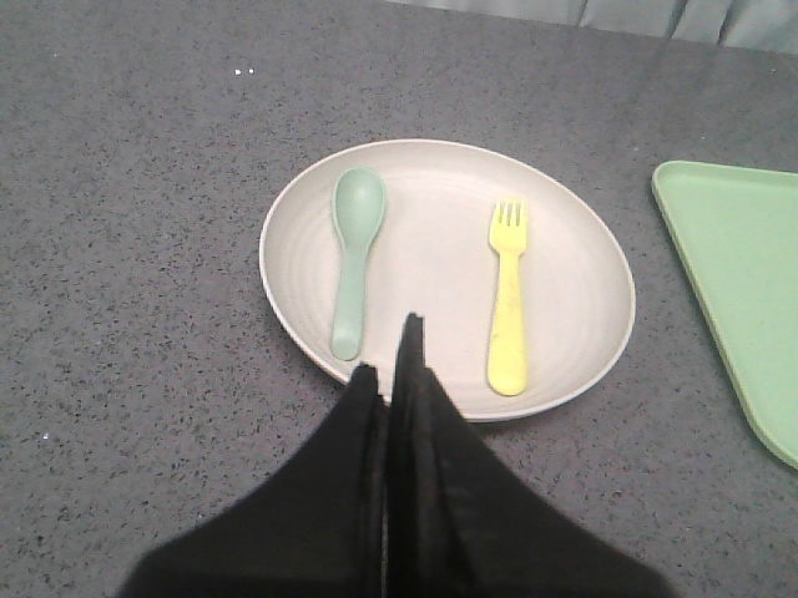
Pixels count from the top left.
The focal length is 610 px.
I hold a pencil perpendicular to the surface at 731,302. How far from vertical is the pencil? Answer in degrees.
1 deg
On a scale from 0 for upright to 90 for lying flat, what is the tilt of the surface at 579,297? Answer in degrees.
68 deg
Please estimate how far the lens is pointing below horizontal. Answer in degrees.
49 deg
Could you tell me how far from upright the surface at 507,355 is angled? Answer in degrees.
78 deg
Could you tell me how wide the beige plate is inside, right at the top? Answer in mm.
214 mm
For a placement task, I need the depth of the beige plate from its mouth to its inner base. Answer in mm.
29 mm
